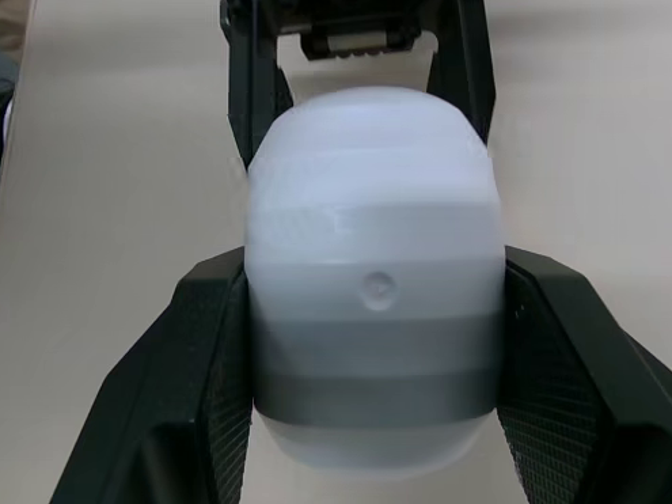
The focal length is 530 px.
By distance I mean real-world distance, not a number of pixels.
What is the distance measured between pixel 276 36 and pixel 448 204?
9.2cm

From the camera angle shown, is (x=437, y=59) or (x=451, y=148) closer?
(x=451, y=148)

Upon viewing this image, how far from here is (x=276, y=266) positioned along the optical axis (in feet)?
0.251

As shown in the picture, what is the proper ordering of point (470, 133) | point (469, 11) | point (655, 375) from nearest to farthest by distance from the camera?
1. point (655, 375)
2. point (470, 133)
3. point (469, 11)

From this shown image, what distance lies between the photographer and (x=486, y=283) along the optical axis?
0.079m

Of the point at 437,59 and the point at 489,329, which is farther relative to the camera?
the point at 437,59

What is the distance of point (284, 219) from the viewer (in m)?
0.077

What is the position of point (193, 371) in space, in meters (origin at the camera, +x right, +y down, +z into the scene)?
(-0.017, 0.014, 0.063)

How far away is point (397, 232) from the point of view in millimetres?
74

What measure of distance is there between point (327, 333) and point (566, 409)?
0.031 m

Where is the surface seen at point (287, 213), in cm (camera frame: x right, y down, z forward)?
(-0.7, -0.6, 7.7)

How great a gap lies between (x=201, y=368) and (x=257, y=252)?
0.022m

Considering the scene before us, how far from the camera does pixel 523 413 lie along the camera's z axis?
0.078 metres

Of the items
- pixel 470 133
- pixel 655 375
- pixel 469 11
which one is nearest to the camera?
pixel 655 375

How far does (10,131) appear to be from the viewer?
0.224m

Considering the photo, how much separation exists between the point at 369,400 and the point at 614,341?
0.032m

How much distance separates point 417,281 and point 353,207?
14 mm

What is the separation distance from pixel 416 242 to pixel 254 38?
0.089 meters

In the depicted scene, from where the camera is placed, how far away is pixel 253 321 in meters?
0.080

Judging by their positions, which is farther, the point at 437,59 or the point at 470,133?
the point at 437,59

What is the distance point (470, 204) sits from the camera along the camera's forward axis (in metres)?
0.079

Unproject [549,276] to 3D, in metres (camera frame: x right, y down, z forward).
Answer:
(0.030, 0.003, 0.075)

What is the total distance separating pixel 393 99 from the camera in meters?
0.086
